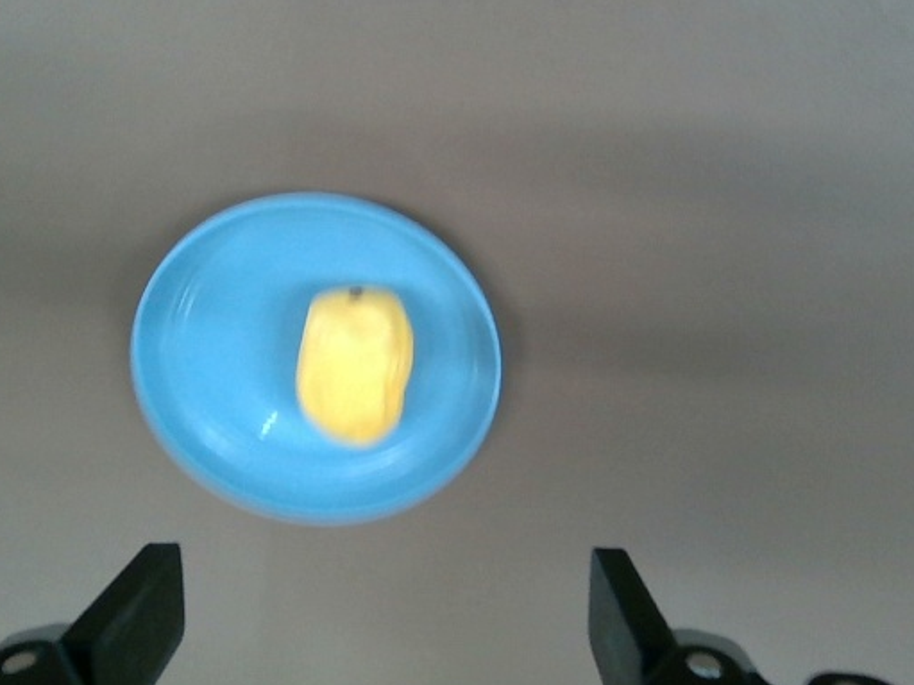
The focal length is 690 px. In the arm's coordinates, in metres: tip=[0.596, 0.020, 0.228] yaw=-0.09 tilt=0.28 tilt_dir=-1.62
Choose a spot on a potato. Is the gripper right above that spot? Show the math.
Potato: pixel (353, 362)
Spot straight below the gripper: (409, 261)
Offset right in the picture ≈ -0.029 m
Offset up in the picture ≈ -0.041 m
Picture right, in the arm's axes = (cos(yaw), sin(yaw)) = (cos(-0.09), sin(-0.09)) = (0.996, -0.090)
Picture up, in the arm's axes = (-sin(yaw), cos(yaw)) = (0.090, 0.996)
Move = offset right · picture right + offset up · picture up = -0.029 · (0.996, -0.090) + (-0.041) · (0.090, 0.996) = (-0.033, -0.038) m
Goal = tip + move = (0.596, 0.020) + (-0.033, -0.038) = (0.563, -0.018) m
Distance to move = √((-0.033)² + (-0.038)²) = 0.050 m
Lined up (within 0.02 m)? 0.050 ≥ 0.02, so no
